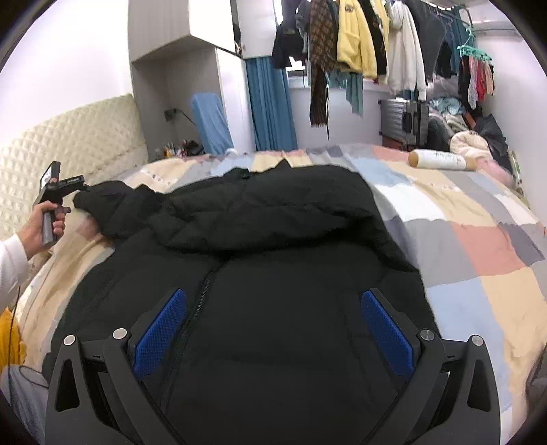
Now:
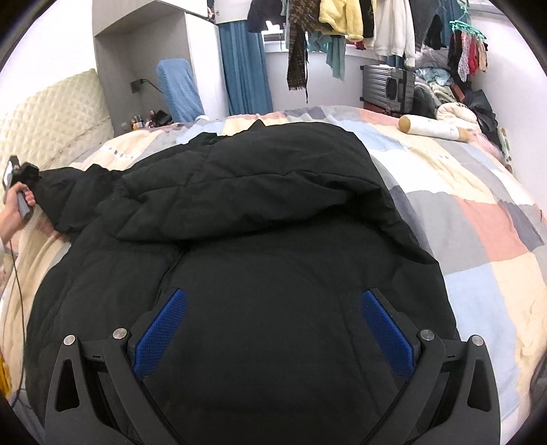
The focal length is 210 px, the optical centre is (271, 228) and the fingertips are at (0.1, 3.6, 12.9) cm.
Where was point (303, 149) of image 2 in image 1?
[317, 187]
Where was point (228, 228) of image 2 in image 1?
[260, 242]
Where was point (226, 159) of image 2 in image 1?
[259, 192]
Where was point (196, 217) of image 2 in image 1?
[236, 234]
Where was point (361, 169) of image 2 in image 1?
[359, 202]
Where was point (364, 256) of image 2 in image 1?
[360, 267]
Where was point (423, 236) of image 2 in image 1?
[413, 254]
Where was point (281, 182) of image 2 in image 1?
[300, 211]
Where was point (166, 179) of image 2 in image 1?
[211, 204]
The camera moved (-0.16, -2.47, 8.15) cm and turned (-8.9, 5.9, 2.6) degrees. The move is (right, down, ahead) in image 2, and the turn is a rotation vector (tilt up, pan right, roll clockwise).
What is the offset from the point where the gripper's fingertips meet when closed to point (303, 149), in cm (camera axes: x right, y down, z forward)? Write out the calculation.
Match in image 1: (317, 187)
Lens distortion: small
With the camera's turn undone = (317, 187) rotated by (8.9, -5.9, -2.6) degrees = (294, 151)
Parallax in x = 294 - 303 = -9 px, too small to triangulate
Depth by eye: about 22.7 cm
Right of the camera: about 3.6 cm
Down from the camera: about -9.0 cm
Offset = (right, down, depth) - fingertips = (3.6, -9.0, 22.7) - (0.1, 3.6, 12.9) = (3.5, -12.6, 9.8) cm
Between the fingers? no
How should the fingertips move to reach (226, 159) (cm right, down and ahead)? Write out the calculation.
Match in image 1: (259, 192)
Lens distortion: small
With the camera's turn undone = (259, 192) rotated by (8.9, -5.9, -2.6) degrees = (234, 158)
Parallax in x = 234 - 226 = 8 px, too small to triangulate
Depth by eye: about 24.9 cm
Right of the camera: about -5.6 cm
Down from the camera: about -8.6 cm
Offset = (right, down, depth) - fingertips = (-5.6, -8.6, 24.9) - (0.1, 3.6, 12.9) = (-5.7, -12.2, 12.0) cm
Between the fingers? no
